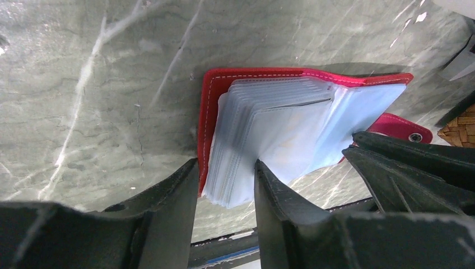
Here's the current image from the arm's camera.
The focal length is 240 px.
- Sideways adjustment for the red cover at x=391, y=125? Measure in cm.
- 14.2 cm to the right
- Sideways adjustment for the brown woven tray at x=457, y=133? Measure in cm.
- 24.1 cm to the right
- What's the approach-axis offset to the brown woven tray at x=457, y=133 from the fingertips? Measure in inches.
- around 3.3 in
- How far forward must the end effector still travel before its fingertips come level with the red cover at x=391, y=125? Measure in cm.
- around 6.1 cm
